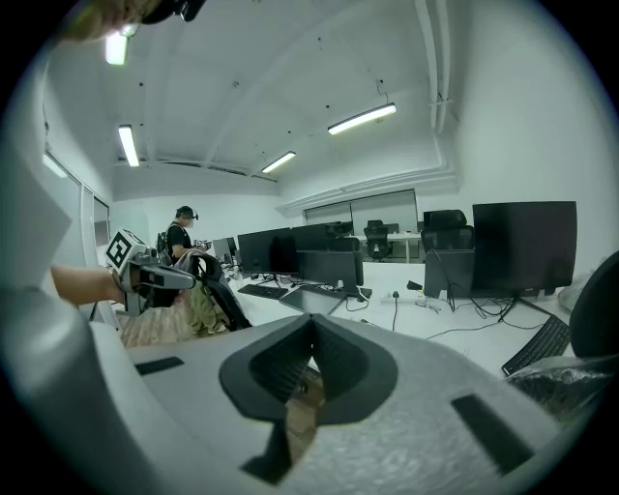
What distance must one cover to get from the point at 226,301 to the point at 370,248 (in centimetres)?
308.6

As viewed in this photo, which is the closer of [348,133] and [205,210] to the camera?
[348,133]

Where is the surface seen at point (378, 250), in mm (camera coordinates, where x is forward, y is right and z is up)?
(3009, 1505, -140)

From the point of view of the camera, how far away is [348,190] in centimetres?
375.4

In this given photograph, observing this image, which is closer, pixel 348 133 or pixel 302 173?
pixel 348 133

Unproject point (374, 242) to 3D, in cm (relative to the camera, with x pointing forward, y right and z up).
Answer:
(309.4, 145.1, 5.2)

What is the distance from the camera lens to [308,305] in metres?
0.784

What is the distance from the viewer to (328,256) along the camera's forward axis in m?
1.019

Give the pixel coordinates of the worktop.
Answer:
[455, 341]

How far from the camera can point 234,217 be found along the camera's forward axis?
426.5 centimetres

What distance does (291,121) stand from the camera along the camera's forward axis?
263.8 cm

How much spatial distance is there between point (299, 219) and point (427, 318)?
525.6 centimetres

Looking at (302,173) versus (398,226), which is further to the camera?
(302,173)

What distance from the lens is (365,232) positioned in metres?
3.156

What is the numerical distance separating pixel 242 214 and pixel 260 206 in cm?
80.3

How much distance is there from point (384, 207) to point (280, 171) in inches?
156.59

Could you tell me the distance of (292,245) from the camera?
3.560ft

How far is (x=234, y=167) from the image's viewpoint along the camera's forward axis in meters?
4.220
